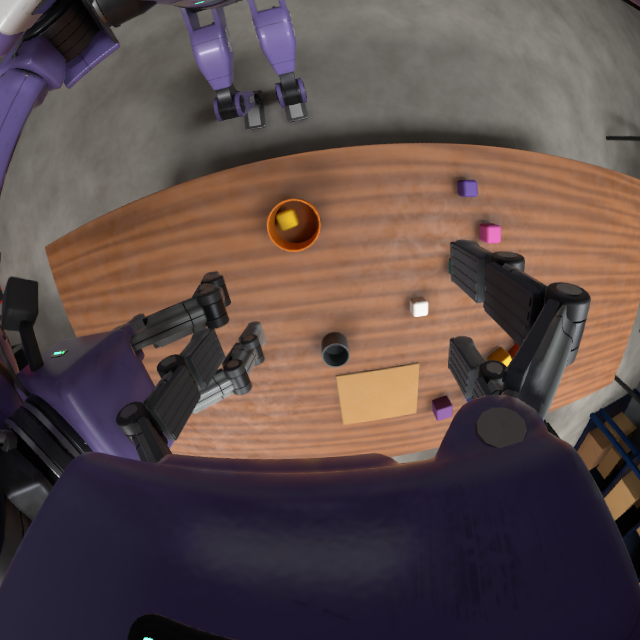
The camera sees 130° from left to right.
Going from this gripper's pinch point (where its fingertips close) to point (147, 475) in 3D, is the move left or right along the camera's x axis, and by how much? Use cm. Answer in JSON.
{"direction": "left", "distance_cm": 3.1}

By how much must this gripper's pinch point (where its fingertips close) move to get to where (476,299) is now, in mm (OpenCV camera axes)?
(59, -12, -44)

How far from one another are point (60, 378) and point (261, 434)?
0.873 meters

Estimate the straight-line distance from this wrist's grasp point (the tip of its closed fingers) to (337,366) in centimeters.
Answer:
55.2

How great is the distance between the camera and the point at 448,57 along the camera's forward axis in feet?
2.995

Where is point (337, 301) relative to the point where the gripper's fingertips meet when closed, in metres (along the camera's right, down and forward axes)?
(0.037, -0.048, 0.531)

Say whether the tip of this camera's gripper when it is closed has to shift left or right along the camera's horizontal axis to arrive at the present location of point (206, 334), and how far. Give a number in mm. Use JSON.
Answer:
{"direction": "left", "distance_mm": 67}

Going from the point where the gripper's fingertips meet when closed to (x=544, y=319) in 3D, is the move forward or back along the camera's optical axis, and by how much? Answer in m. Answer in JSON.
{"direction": "back", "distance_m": 0.096}

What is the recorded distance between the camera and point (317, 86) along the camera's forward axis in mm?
1030

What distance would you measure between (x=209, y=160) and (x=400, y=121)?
0.968 meters

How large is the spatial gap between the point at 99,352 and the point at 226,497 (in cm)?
12.5

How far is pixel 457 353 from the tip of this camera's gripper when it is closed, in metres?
0.069

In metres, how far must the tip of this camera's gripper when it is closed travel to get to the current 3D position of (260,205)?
0.520

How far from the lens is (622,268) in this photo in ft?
2.029

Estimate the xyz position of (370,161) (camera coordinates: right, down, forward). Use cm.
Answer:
(11.0, -34.4, 53.8)

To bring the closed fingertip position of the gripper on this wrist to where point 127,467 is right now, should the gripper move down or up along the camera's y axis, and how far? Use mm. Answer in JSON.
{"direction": "down", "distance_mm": 20}

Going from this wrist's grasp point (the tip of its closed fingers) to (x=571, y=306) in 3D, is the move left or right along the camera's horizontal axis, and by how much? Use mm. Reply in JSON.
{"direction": "right", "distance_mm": 61}

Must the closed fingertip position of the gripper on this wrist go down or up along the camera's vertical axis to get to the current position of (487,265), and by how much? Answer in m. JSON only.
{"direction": "up", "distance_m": 0.024}

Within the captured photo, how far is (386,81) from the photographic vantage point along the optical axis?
1010 mm

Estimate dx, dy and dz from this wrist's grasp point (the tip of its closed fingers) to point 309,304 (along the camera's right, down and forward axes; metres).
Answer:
(-0.031, -0.041, 0.533)
